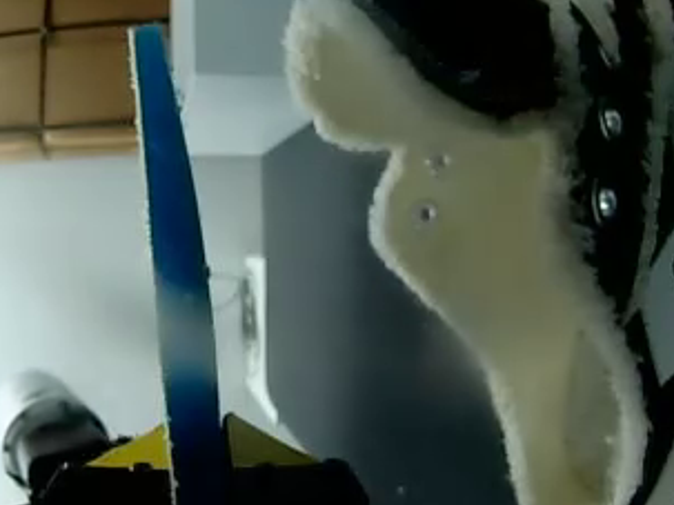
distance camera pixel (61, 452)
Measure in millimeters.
about 245 mm
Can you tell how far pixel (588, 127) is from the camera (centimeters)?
about 8.8 cm
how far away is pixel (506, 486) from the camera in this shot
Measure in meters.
about 0.222 m
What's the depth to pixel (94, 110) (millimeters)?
about 1242 mm
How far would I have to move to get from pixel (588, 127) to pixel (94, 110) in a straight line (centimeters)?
about 145.0 cm
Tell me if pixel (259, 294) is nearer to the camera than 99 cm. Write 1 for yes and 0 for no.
0
